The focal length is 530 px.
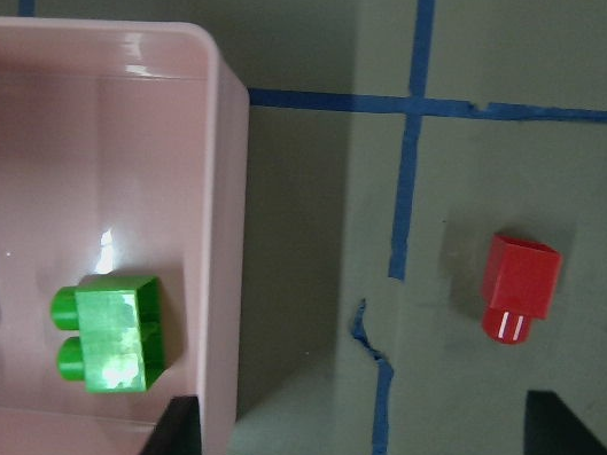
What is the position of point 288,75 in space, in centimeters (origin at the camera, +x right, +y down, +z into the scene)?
(-0.9, -9.0, 31.3)

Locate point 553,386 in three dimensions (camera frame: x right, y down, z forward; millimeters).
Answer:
(152, 97, 323)

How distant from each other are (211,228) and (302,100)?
0.392 feet

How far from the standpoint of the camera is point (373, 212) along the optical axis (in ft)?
1.048

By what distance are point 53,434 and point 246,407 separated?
0.121m

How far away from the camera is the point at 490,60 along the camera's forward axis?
0.299m

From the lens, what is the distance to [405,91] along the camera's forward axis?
0.307 meters

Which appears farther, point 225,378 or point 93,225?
point 93,225

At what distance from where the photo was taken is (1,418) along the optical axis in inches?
14.07

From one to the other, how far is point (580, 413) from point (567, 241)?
107mm

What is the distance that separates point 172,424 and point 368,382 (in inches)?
8.76

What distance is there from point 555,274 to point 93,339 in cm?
26.1

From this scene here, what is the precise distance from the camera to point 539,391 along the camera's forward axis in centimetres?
32.4

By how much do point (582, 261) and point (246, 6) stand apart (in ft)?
0.814

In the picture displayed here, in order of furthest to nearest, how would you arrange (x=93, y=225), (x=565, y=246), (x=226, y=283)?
(x=93, y=225) > (x=565, y=246) > (x=226, y=283)

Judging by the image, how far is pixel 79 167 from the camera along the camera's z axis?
0.335 m

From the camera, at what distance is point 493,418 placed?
0.330m

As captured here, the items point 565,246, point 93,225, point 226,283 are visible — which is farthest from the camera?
point 93,225

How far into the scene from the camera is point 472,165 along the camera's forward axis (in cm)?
30.9

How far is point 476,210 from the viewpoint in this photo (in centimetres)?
31.2

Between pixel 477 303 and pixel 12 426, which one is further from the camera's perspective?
pixel 12 426

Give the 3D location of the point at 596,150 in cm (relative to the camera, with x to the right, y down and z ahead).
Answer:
(16.7, -4.4, 29.9)
